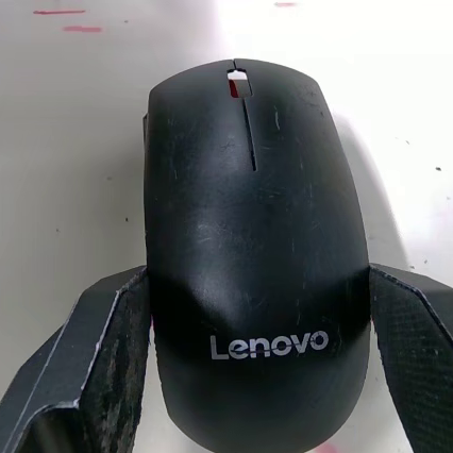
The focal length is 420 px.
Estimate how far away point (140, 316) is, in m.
0.09
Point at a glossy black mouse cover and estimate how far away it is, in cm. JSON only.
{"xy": [258, 266], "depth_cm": 8.7}
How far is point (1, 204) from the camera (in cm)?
13.9
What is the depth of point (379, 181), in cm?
14.1
